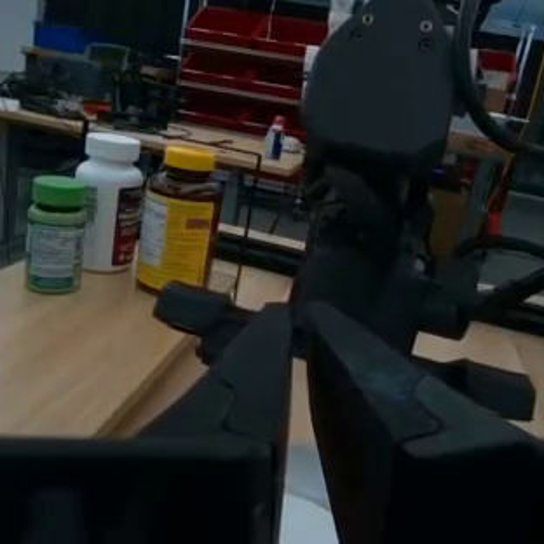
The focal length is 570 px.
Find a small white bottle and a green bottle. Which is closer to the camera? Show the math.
Small white bottle: at (108, 175), depth ~ 52.9 cm
Green bottle: at (54, 215), depth ~ 46.9 cm
Compare the depths: 46.9 < 52.9
Closer to the camera: green bottle
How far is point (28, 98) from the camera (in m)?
2.752
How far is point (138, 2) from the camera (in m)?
4.568
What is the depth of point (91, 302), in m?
0.492
